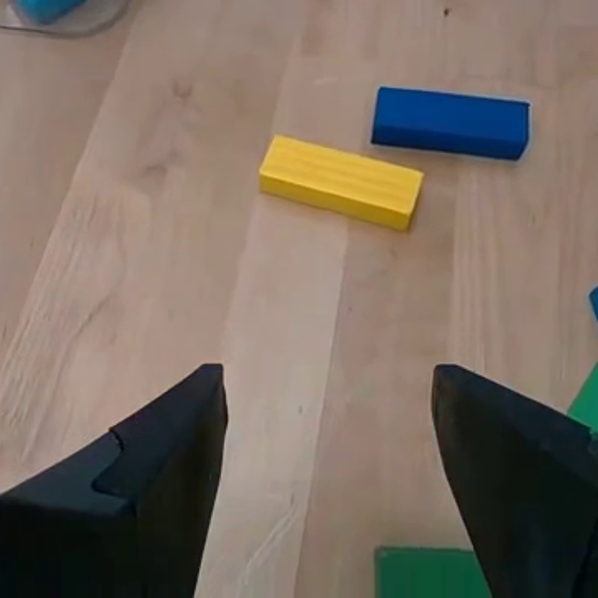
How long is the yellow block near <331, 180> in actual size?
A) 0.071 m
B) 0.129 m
A
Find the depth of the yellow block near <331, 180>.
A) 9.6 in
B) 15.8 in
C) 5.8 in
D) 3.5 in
A
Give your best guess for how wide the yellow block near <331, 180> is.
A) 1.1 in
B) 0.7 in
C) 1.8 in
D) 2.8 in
A
